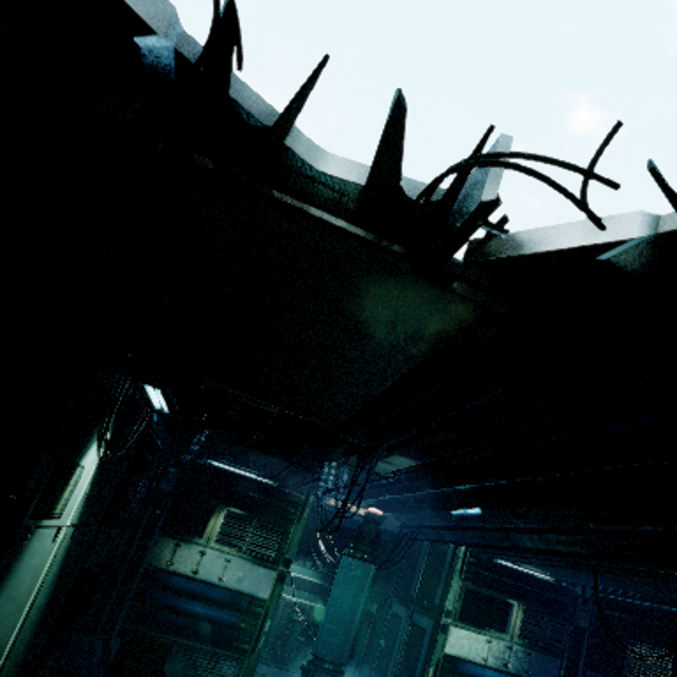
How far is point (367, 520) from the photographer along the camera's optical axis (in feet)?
44.5

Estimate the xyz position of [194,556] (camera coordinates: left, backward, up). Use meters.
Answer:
(2.87, -11.44, -4.45)

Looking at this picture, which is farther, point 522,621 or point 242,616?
point 522,621

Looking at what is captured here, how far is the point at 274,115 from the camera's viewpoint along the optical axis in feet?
7.68

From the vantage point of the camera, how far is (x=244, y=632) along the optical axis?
11.3m

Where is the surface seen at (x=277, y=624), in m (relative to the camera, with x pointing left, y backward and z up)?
(1.58, -14.54, -7.61)

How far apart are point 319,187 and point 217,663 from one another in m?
11.2

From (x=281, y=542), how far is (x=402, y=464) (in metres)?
6.73

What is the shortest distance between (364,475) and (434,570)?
284 inches

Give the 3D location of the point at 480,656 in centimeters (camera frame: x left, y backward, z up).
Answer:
(-319, -1185, -716)

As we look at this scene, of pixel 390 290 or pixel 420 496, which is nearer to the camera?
pixel 390 290

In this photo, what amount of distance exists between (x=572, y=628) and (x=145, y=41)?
46.1 feet

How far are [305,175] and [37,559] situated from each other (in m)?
5.12

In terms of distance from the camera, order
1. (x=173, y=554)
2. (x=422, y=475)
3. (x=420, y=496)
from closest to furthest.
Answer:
1. (x=422, y=475)
2. (x=173, y=554)
3. (x=420, y=496)

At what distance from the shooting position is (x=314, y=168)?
7.95 ft

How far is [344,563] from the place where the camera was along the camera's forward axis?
13.8 meters

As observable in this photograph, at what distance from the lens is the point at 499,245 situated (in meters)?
2.27

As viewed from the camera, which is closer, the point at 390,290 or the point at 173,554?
the point at 390,290

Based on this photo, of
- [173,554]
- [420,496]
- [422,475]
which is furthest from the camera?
[420,496]

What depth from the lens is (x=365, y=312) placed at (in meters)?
2.91

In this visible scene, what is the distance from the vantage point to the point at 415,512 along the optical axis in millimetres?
13231

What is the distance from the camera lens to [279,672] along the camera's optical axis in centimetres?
1424

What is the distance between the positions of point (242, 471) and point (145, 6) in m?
10.8
